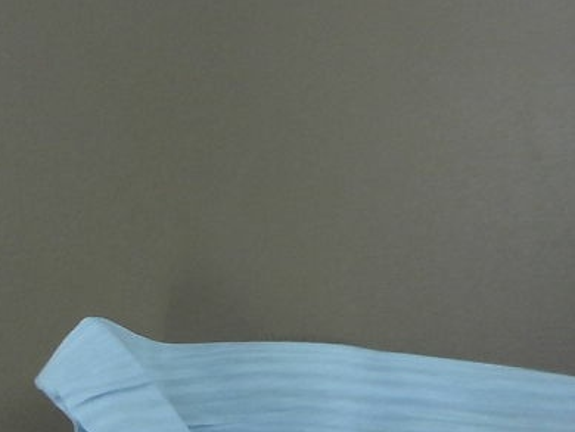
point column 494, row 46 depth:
28.4 cm.
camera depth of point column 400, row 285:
24.0 cm.
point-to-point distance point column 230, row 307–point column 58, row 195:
7.2 cm.
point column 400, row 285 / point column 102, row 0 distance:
15.8 cm.
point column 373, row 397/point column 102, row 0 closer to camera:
Point column 373, row 397.
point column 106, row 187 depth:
23.8 cm.
